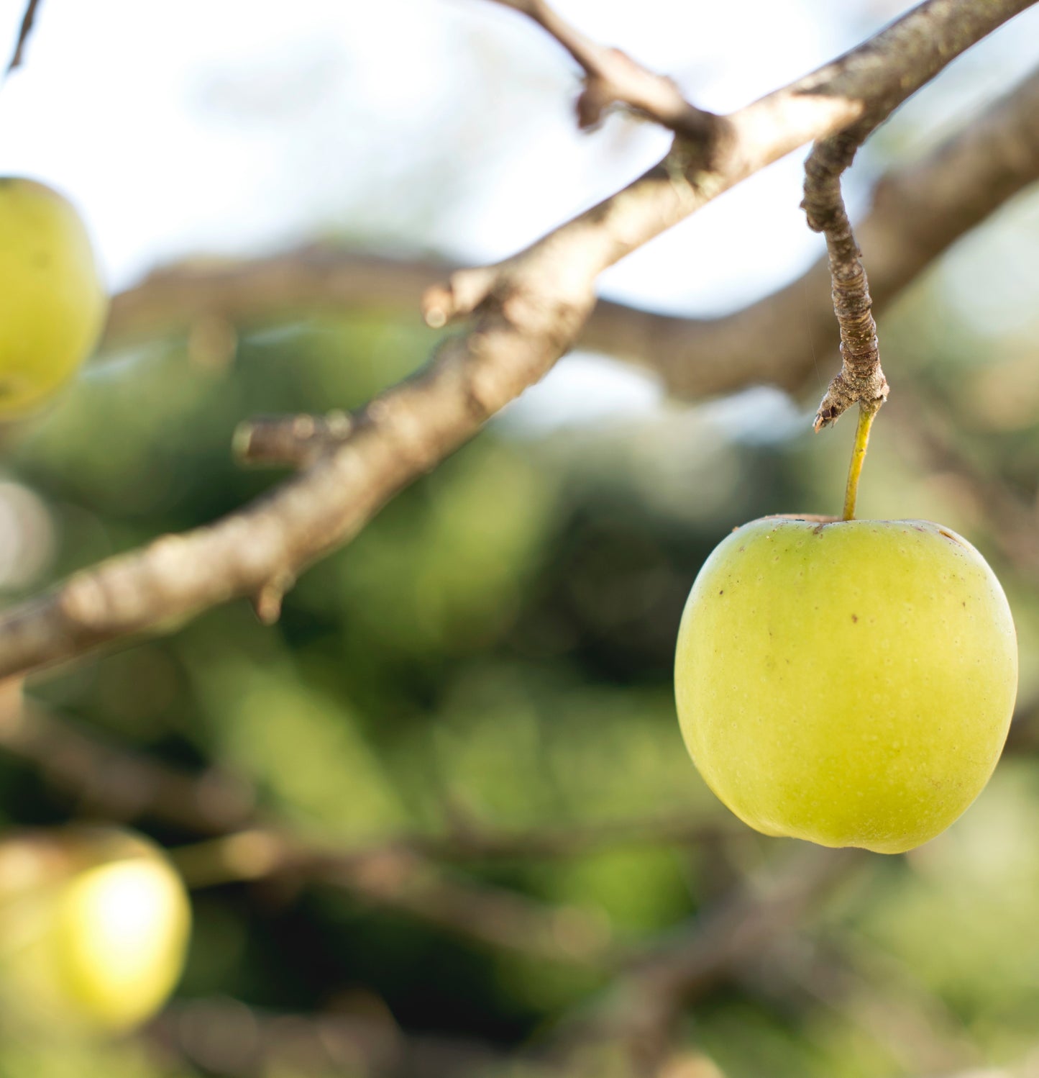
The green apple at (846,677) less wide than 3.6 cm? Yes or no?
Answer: No
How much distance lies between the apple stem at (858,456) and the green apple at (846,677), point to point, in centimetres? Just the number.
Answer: 4.5
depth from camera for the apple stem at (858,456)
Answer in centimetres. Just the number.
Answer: 31.6
